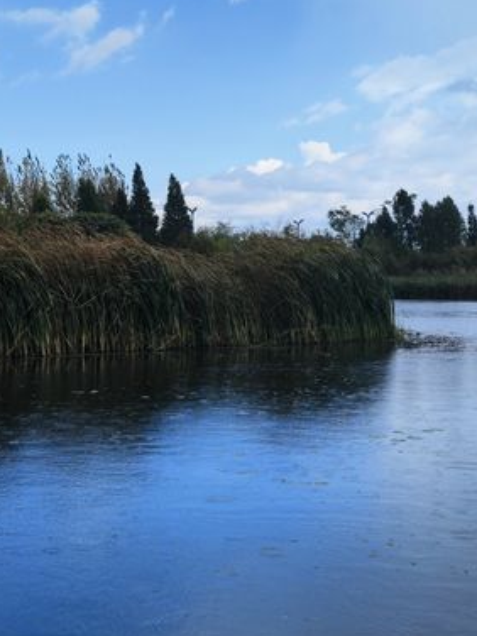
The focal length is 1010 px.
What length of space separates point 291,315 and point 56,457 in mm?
12941

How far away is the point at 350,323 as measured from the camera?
69.3ft

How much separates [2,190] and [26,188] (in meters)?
1.02

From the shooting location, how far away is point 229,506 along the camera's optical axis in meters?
6.13

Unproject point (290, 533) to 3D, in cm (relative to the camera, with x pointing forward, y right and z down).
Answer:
(553, 26, 113)

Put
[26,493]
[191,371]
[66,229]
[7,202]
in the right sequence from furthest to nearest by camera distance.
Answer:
[7,202] > [66,229] > [191,371] > [26,493]

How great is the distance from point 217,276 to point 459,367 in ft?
17.9

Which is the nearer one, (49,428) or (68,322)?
(49,428)

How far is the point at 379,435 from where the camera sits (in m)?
8.88

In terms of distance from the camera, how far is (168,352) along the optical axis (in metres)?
18.1

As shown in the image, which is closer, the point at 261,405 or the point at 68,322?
the point at 261,405

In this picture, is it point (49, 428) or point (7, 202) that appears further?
point (7, 202)

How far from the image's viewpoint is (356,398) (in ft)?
37.9

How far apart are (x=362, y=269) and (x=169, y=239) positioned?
27.0m

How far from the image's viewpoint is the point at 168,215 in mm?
60549

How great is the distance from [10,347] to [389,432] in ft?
29.4

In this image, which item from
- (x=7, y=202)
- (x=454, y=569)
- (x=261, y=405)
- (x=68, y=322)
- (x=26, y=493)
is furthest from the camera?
(x=7, y=202)

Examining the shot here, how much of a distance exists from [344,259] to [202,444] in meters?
13.2

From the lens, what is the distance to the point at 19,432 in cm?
886

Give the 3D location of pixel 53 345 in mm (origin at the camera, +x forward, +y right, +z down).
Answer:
(16992, -3137, 469)

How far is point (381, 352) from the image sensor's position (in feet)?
61.3

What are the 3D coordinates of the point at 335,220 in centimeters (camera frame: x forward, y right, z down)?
(8003, 764, -774)

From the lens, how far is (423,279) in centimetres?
6350
